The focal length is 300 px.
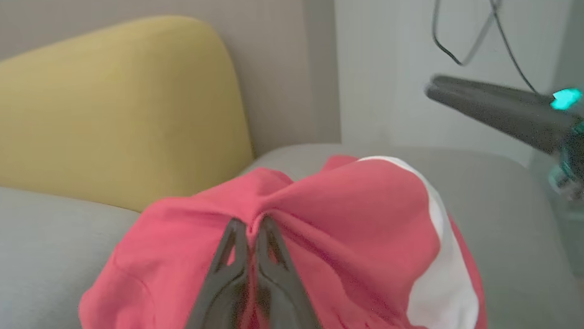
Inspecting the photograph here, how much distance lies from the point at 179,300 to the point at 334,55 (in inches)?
34.66

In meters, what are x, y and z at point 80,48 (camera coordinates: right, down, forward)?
(-0.463, -0.259, 0.634)

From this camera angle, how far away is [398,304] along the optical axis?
0.116 metres

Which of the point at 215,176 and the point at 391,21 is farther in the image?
the point at 391,21

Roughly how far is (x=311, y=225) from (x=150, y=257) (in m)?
0.066

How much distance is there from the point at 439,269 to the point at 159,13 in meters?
0.904

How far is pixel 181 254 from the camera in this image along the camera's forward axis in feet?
0.362

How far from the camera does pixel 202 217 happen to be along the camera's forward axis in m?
0.120

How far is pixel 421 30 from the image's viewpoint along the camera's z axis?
0.821 meters

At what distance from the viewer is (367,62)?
895 mm

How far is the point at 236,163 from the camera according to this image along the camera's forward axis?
75.0cm

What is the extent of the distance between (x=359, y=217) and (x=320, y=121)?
70.1cm

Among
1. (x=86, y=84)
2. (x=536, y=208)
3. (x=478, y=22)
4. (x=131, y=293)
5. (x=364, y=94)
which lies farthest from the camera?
(x=364, y=94)

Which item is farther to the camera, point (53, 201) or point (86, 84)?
point (53, 201)

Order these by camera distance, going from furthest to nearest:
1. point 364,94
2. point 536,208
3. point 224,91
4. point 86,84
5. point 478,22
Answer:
point 364,94 → point 478,22 → point 224,91 → point 86,84 → point 536,208

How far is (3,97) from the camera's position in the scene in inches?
28.72

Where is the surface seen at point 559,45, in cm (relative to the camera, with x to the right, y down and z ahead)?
(57.6, -25.5, 73.6)

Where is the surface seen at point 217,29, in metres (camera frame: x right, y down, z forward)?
(-0.184, -0.332, 0.768)

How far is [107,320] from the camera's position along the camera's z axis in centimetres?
11.5

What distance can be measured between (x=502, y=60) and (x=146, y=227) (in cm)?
90.4

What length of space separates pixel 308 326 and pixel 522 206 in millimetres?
533

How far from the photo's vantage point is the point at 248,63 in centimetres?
77.9

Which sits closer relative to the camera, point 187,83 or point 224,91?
point 187,83
